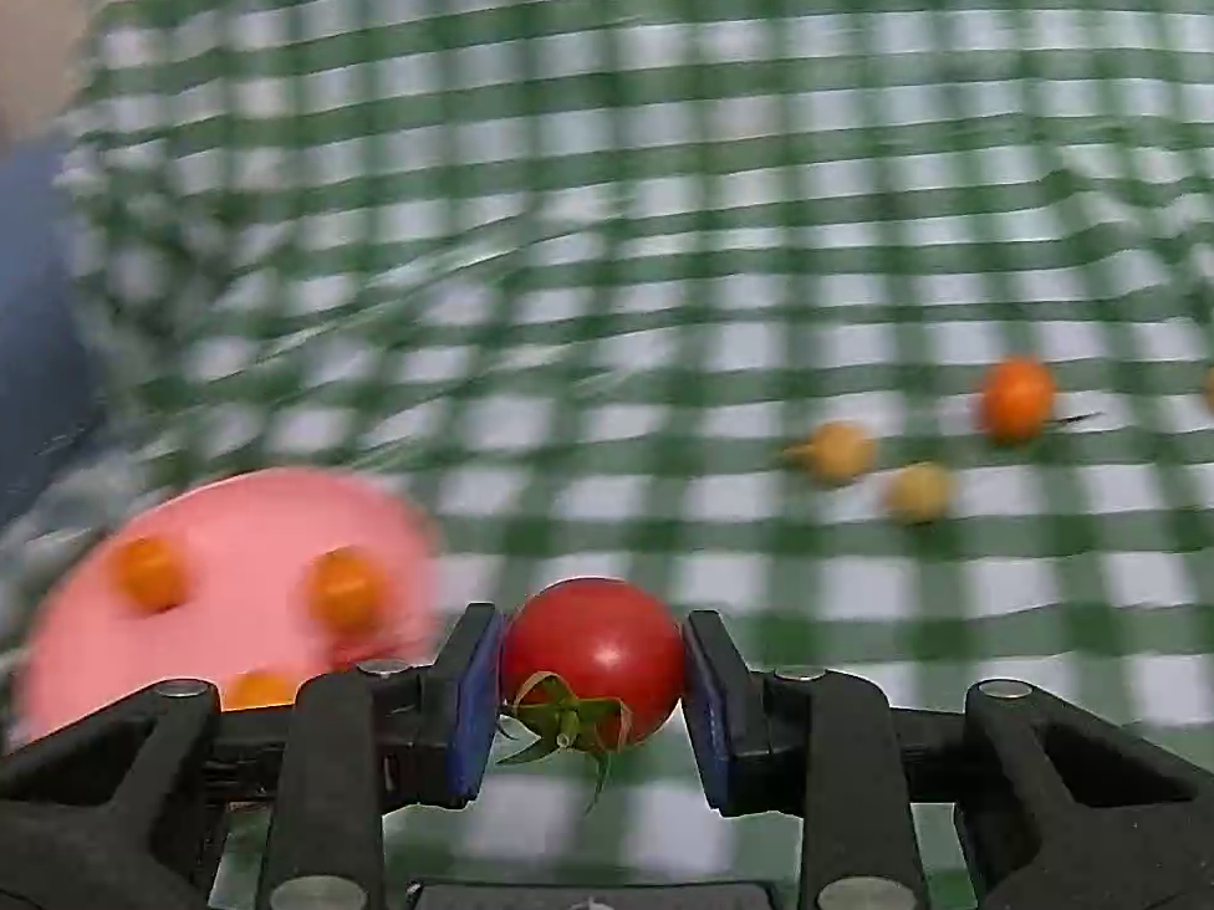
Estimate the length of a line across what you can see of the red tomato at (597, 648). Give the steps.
Physical size: about 2.6 cm
Edges: (569, 750), (616, 580)
Apparent size = sqrt((616 - 569)^2 + (750 - 580)^2) = 176 px
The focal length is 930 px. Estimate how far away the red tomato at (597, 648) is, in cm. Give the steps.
Distance = focal length * physical size / apparent size = 930 * 2.6 / 176 = 13.7 cm
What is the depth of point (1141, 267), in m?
0.486
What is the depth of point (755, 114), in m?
0.639
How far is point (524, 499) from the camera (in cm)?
44.5
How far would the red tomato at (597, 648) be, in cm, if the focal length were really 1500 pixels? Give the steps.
Distance = focal length * physical size / apparent size = 1500 * 2.6 / 176 = 22.2 cm
